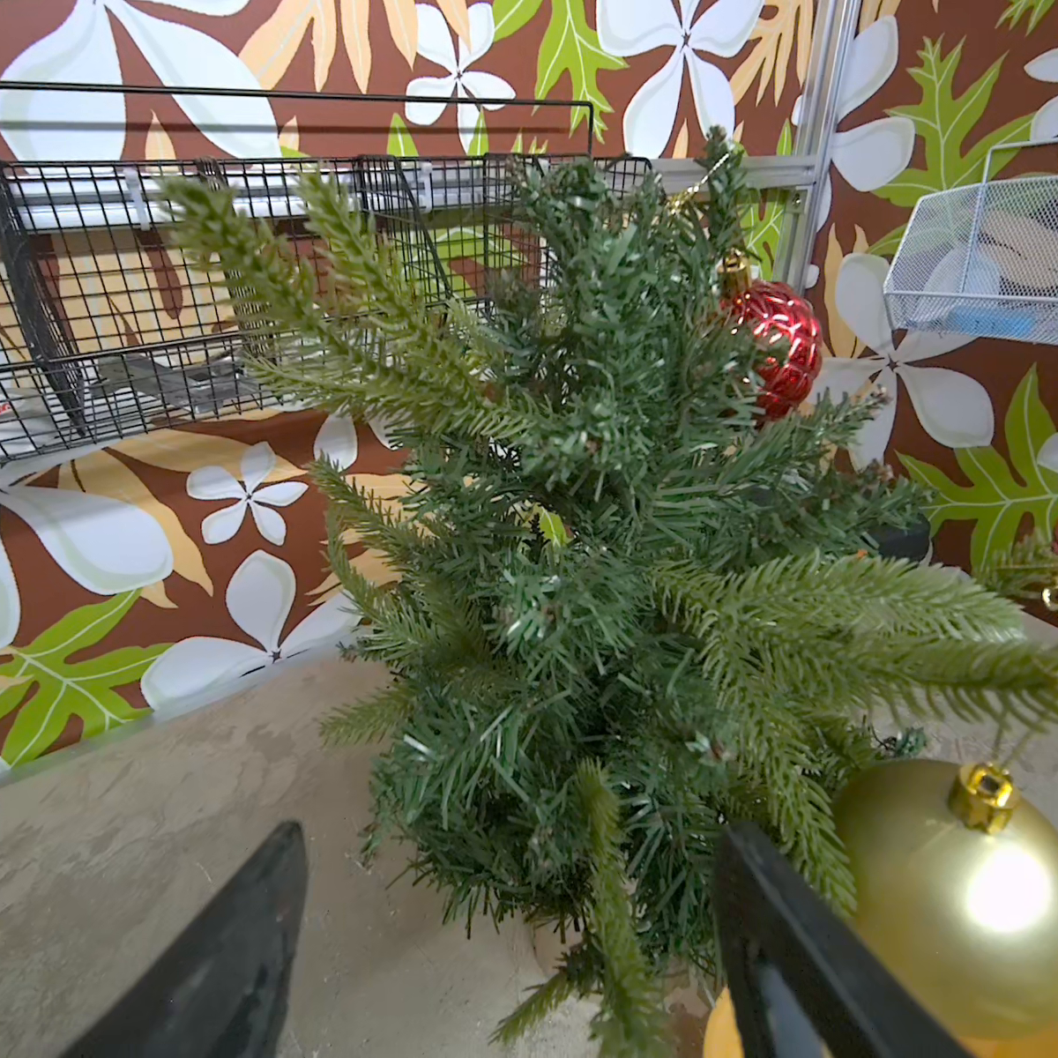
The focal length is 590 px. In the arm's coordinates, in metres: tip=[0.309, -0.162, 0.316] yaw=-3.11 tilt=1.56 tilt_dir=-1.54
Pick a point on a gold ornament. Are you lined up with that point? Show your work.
Gold ornament: at (979, 909)
Going straight down, the gripper lands: below the picture
Offset right in the picture ≈ 0.101 m
Offset up in the picture ≈ 0.017 m
Picture right, in the arm's axes = (cos(yaw), sin(yaw)) = (cos(-3.11), sin(-3.11)) = (-1.000, -0.032)
Picture up, in the arm's axes = (-sin(yaw), cos(yaw)) = (0.032, -1.000)
Move = offset right × picture right + offset up × picture up = 0.101 × (-1.000, -0.032) + 0.017 × (0.032, -1.000) = (-0.100, -0.020) m
New position = tip + move = (0.309, -0.162) + (-0.100, -0.020) = (0.209, -0.182) m
Length of the move = √((-0.100)² + (-0.020)²) = 0.102 m
Lined up (within 0.02 m)? 0.102 ≥ 0.02, so no
